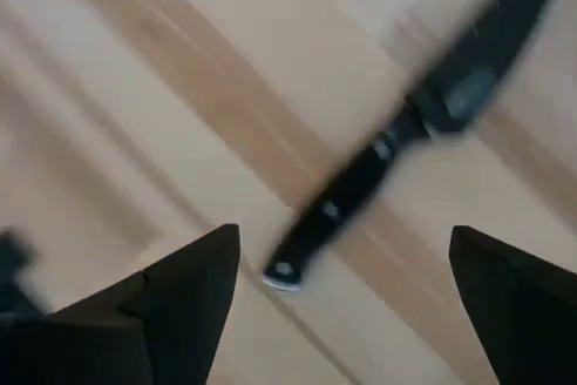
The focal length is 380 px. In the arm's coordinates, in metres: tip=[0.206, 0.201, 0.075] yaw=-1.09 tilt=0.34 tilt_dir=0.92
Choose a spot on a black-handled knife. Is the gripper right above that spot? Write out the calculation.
Black-handled knife: pixel (452, 95)
Spot straight below the gripper: (357, 211)
Offset right in the picture ≈ 0.041 m
Offset up in the picture ≈ 0.052 m
Picture right, in the arm's axes = (cos(yaw), sin(yaw)) = (cos(-1.09), sin(-1.09)) = (0.462, -0.887)
Picture up, in the arm's axes = (-sin(yaw), cos(yaw)) = (0.887, 0.462)
Move = offset right × picture right + offset up × picture up = 0.041 × (0.462, -0.887) + 0.052 × (0.887, 0.462) = (0.065, -0.012) m
Target = tip + move = (0.206, 0.201) + (0.065, -0.012) = (0.271, 0.189) m
Distance to move = √(0.065² + (-0.012)²) = 0.066 m
Lined up (within 0.02 m)? 0.066 ≥ 0.02, so no
